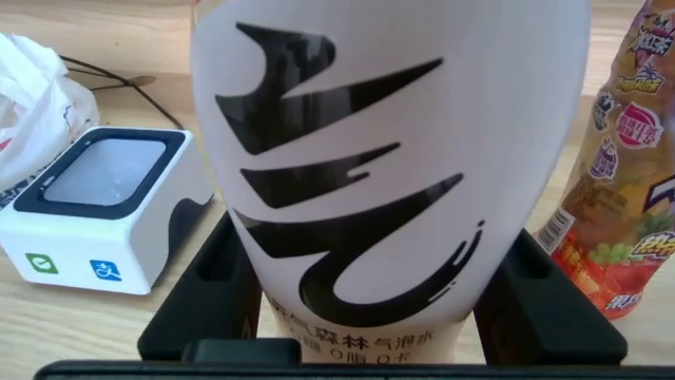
Would you say pixel (133, 77) lies more than 100 centimetres from where the camera is? No
please estimate depth for pixel (149, 98) 47.8 centimetres
What distance is pixel (24, 186) from the camera at? 31.8 centimetres
Pixel (60, 139) nearer to the lens than pixel (138, 58)? Yes
For this image, determine the depth of pixel (152, 188). 23.0 centimetres
Work out how far pixel (60, 139) is from pixel (152, 188). 19.5 centimetres
Quick check: how far is pixel (17, 61) from pixel (24, 186)? 18.6 centimetres
